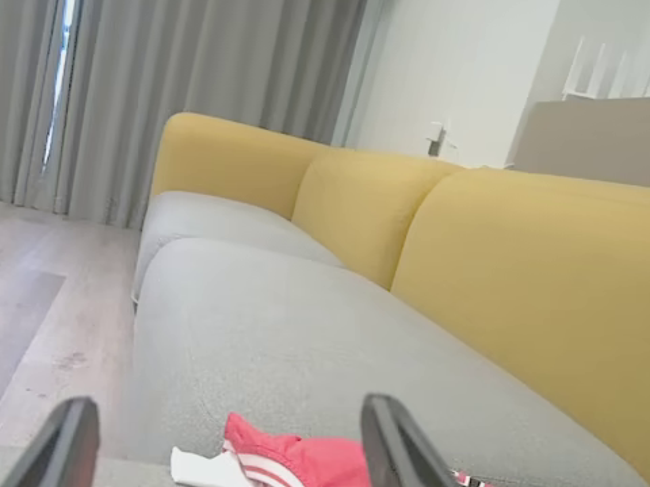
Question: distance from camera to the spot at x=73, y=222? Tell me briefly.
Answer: 3.29 metres.

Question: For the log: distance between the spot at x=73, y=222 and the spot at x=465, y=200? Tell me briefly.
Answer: It's about 2.35 metres.

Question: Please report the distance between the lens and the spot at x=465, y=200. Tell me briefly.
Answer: Approximately 1.54 metres.

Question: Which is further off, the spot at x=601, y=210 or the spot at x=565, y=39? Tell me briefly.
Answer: Probably the spot at x=565, y=39.

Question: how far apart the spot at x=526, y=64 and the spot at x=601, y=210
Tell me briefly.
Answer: That's roughly 1.04 metres.

